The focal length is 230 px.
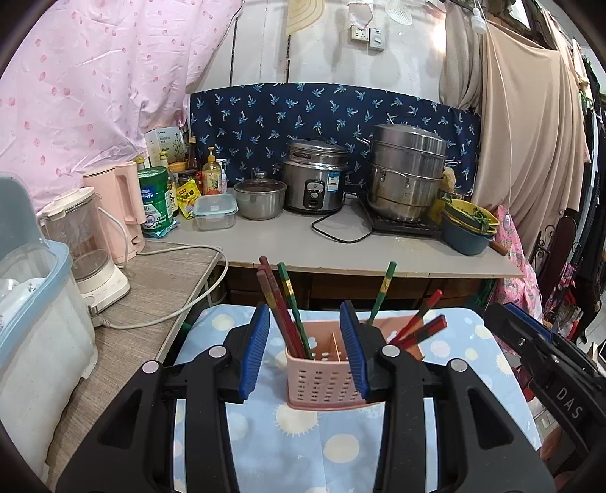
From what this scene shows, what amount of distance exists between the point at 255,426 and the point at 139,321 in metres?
0.269

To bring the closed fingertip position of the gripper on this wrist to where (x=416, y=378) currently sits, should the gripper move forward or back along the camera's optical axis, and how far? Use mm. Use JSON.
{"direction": "back", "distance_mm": 70}

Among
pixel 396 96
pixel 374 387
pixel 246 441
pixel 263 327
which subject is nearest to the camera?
pixel 374 387

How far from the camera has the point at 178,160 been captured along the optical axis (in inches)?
35.78

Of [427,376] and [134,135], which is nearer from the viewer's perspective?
[427,376]

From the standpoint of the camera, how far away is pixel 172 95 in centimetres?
70.7

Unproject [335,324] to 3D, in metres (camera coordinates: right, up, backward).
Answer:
(0.040, -0.100, -0.283)

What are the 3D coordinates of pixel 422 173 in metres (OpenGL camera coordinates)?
(0.380, 0.234, -0.655)

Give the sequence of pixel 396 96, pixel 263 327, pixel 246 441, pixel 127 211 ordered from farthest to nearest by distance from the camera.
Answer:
1. pixel 396 96
2. pixel 127 211
3. pixel 246 441
4. pixel 263 327

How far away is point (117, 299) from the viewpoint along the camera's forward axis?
349mm

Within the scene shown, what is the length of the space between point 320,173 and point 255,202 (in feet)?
0.788

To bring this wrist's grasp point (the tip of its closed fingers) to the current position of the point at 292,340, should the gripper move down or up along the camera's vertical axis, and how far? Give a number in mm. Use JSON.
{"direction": "down", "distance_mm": 70}

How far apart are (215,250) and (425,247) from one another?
2.124 ft

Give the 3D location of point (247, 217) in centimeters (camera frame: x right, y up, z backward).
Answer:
(-19.7, 10.0, -79.4)

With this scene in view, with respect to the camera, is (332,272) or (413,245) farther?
(413,245)

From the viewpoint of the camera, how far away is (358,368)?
0.251 ft

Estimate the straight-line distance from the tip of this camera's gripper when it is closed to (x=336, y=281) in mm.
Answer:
592

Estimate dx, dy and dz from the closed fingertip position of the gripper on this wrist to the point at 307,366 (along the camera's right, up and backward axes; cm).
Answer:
(0.4, -9.6, -9.9)

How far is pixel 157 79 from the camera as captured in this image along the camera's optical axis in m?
0.584

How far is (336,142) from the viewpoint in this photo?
3.180ft

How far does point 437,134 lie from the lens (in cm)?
90.4

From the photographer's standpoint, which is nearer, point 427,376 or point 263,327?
point 427,376

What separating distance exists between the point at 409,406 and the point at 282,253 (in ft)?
1.880

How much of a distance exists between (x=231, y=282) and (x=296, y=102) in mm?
787

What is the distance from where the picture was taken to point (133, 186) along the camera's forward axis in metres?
0.411

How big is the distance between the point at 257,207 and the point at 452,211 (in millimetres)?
671

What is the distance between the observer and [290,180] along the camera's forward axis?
2.664 feet
